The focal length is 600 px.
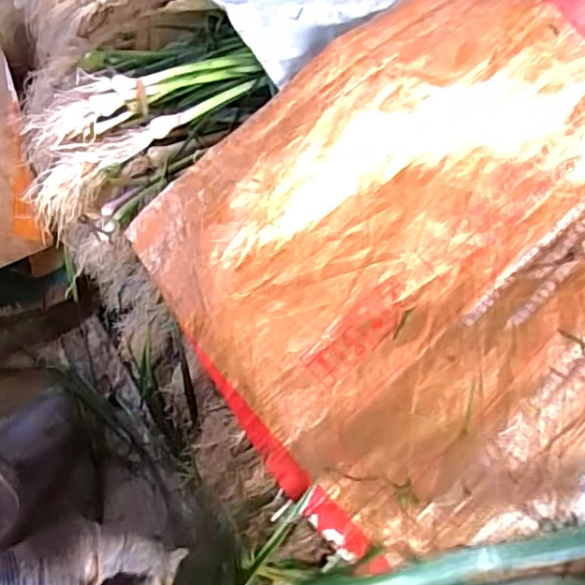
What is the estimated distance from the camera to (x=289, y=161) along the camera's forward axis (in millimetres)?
508

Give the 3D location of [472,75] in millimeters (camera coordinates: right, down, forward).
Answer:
(154, -197, 581)

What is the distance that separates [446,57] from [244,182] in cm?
22.3

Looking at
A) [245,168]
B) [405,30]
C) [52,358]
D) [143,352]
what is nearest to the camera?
[245,168]

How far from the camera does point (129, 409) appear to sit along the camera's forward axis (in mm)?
730

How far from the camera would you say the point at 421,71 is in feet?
1.84

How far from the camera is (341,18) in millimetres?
567

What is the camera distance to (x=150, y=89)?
547 mm

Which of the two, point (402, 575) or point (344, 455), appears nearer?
point (402, 575)

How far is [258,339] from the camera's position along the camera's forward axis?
0.47 m

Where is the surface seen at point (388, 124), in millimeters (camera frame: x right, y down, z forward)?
(77, -147, 546)

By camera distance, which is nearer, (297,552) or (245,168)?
(297,552)

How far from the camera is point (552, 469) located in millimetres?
491

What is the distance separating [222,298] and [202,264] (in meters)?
0.03

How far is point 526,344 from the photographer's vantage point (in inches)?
20.71

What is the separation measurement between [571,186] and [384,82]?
21.3 cm

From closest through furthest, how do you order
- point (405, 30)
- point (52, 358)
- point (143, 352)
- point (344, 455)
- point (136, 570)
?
1. point (136, 570)
2. point (344, 455)
3. point (405, 30)
4. point (143, 352)
5. point (52, 358)

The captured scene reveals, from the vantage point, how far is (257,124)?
51.5 centimetres

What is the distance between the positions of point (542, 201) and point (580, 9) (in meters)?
0.20

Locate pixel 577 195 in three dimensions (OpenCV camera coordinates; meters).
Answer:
(0.257, -0.093, 0.626)

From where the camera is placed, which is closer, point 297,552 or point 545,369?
point 297,552

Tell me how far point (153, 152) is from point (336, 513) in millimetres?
346

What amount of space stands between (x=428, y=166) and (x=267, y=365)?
0.784 feet
